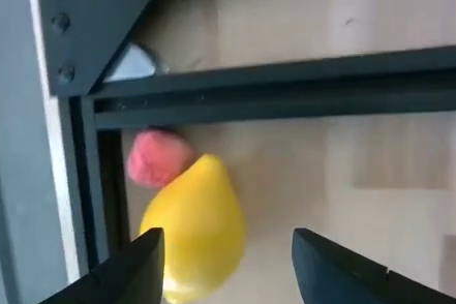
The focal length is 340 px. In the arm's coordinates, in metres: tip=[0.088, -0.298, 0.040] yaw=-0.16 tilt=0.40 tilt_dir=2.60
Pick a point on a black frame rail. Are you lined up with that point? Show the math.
Black frame rail: at (310, 87)
Going straight down, the gripper lands at: (266, 208)
Error right in the image ≈ 0.017 m
Error up in the image ≈ 0.050 m
Image right, in the arm's axes = (cos(yaw), sin(yaw)) = (cos(-0.16), sin(-0.16)) = (0.987, -0.159)
Image up, in the arm's axes = (-sin(yaw), cos(yaw)) = (0.159, 0.987)
Move = error right × image right + error up × image up = 0.017 × (0.987, -0.159) + 0.050 × (0.159, 0.987) = (0.025, 0.047) m
Target = tip + move = (0.088, -0.298) + (0.025, 0.047) = (0.113, -0.251) m
Distance to move = √(0.025² + 0.047²) = 0.053 m
Lined up (within 0.02 m)? 0.053 ≥ 0.02, so no
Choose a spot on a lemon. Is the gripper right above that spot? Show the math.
Lemon: at (198, 233)
Going straight down, the gripper lands at: (266, 208)
Error right in the image ≈ -0.019 m
Error up in the image ≈ -0.002 m
Image right, in the arm's axes = (cos(yaw), sin(yaw)) = (cos(-0.16), sin(-0.16)) = (0.987, -0.159)
Image up, in the arm's axes = (-sin(yaw), cos(yaw)) = (0.159, 0.987)
Move = error right × image right + error up × image up = -0.019 × (0.987, -0.159) + (-0.002) × (0.159, 0.987) = (-0.019, 0.001) m
Target = tip + move = (0.088, -0.298) + (-0.019, 0.001) = (0.069, -0.297) m
Distance to move = √((-0.019)² + 0.001²) = 0.019 m
Lined up (within 0.02 m)? 0.019 < 0.02, so yes
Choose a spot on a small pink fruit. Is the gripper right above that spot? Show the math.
Small pink fruit: at (157, 158)
Going straight down, the gripper lands at: (266, 208)
Error right in the image ≈ -0.042 m
Error up in the image ≈ 0.023 m
Image right, in the arm's axes = (cos(yaw), sin(yaw)) = (cos(-0.16), sin(-0.16)) = (0.987, -0.159)
Image up, in the arm's axes = (-sin(yaw), cos(yaw)) = (0.159, 0.987)
Move = error right × image right + error up × image up = -0.042 × (0.987, -0.159) + 0.023 × (0.159, 0.987) = (-0.038, 0.029) m
Target = tip + move = (0.088, -0.298) + (-0.038, 0.029) = (0.050, -0.269) m
Distance to move = √((-0.038)² + 0.029²) = 0.048 m
Lined up (within 0.02 m)? 0.048 ≥ 0.02, so no
